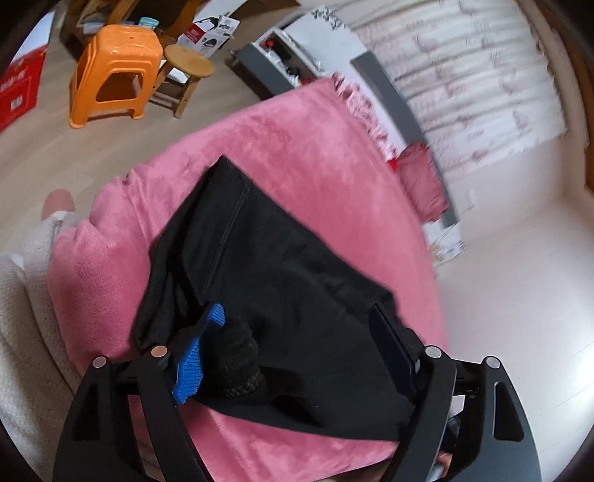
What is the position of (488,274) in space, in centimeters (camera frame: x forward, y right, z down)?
(172.5, 195.2, 27.0)

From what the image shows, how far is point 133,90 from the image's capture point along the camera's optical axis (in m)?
0.484

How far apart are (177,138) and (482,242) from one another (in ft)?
9.429

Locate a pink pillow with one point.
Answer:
(423, 178)

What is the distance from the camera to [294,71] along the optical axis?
1247mm

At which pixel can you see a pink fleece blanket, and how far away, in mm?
(297, 141), 384 mm

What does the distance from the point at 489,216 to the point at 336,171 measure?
2.427 m

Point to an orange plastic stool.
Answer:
(114, 70)

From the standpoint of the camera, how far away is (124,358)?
0.301ft

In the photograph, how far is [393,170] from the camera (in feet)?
4.996

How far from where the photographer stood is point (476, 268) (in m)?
1.873

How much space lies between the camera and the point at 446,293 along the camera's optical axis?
6.489ft

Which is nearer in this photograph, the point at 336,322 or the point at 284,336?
the point at 284,336

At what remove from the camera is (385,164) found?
1302 mm

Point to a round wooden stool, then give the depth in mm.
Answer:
[187,66], 551 mm

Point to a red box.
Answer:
[16, 88]

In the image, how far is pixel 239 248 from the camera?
0.172 meters

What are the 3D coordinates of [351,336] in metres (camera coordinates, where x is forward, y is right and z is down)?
(0.226, 0.057, 0.094)

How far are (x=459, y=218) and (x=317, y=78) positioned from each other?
6.216 feet

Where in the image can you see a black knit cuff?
(239, 356)

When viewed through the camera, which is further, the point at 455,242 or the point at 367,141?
the point at 455,242

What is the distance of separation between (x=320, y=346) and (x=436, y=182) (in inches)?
77.03

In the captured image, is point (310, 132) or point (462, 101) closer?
point (310, 132)
